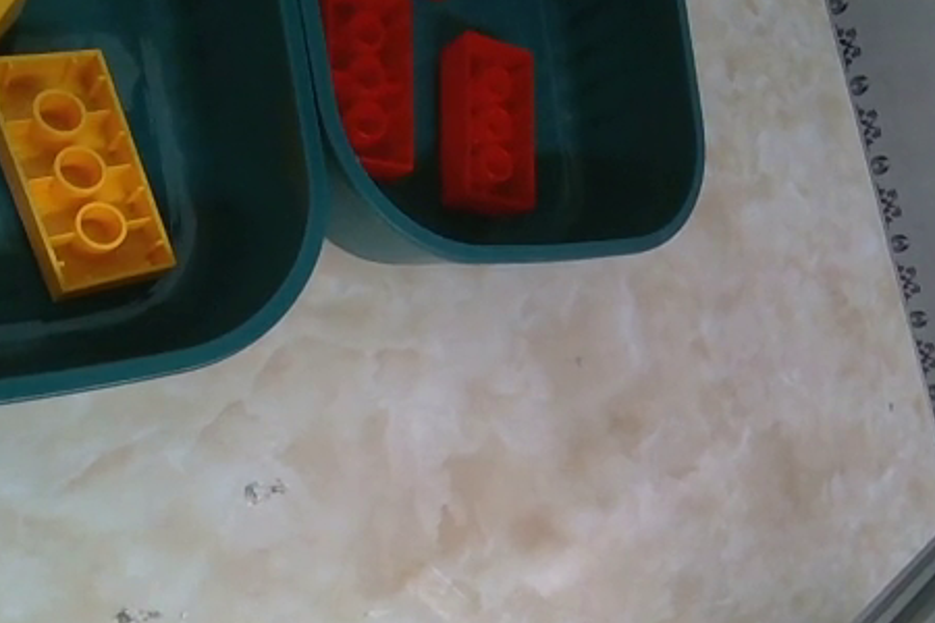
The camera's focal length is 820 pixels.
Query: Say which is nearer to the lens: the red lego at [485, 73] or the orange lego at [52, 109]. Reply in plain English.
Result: That's the orange lego.
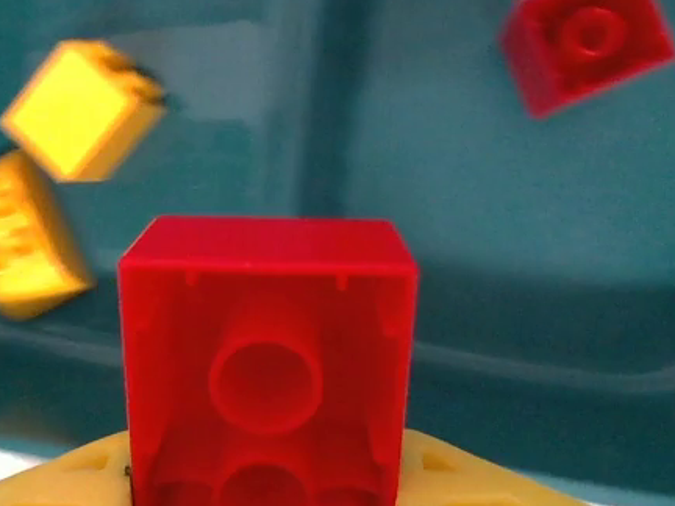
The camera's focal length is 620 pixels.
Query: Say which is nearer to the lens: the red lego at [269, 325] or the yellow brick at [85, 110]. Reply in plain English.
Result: That's the red lego.
